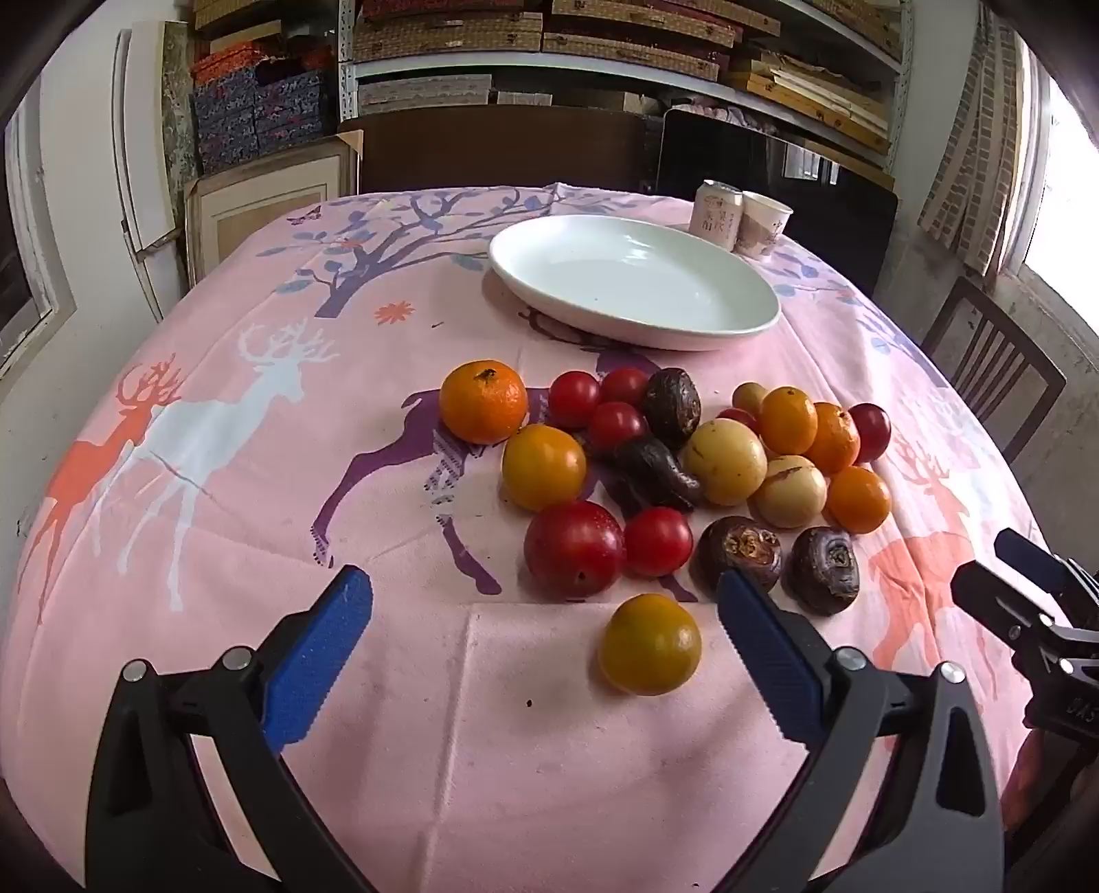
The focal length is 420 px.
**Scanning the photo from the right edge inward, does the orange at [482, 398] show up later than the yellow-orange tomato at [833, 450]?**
yes

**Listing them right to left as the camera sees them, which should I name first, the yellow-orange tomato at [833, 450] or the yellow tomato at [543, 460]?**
the yellow-orange tomato

